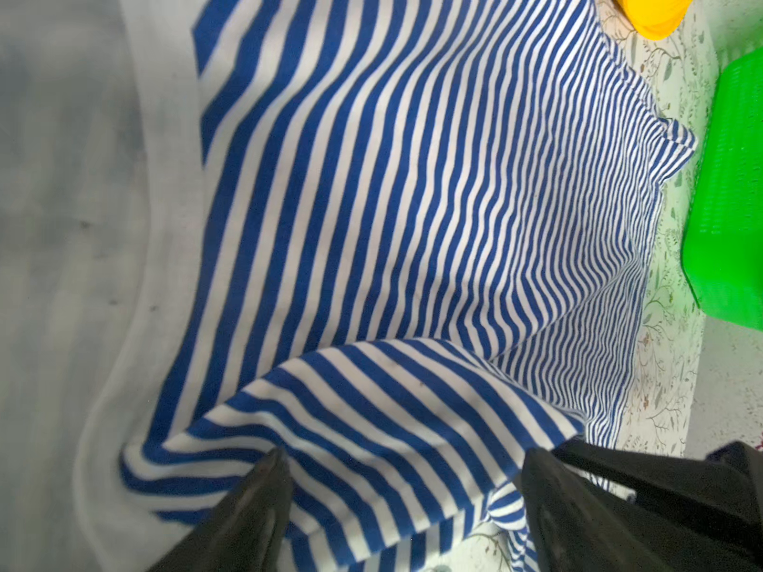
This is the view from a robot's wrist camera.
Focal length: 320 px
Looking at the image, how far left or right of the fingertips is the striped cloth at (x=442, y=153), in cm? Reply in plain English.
The side offset from the fingertips to the striped cloth at (x=442, y=153) works out to 1.0 cm to the right.
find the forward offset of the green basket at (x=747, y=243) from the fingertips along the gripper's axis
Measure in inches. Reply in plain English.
Depth-wise, along the approach, the green basket at (x=747, y=243) lies in front of the fingers by 10.3 in.
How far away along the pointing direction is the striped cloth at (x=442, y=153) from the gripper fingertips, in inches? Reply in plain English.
Along the gripper's pointing direction, the striped cloth at (x=442, y=153) lies ahead of the fingertips by 3.4 in.
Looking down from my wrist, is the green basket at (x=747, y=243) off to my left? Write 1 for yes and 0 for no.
0
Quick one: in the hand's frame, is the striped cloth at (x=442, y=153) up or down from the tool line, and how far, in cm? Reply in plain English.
In the gripper frame, the vertical correction needed to align with the striped cloth at (x=442, y=153) is 7.2 cm up.
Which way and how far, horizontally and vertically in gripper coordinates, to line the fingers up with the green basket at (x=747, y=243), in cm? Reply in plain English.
Aligning the claw with the green basket at (x=747, y=243) in gripper coordinates takes 35.3 cm to the right and 3.1 cm down.
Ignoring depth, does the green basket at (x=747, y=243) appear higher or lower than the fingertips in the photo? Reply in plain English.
In the photo, the green basket at (x=747, y=243) appears higher than the fingertips.
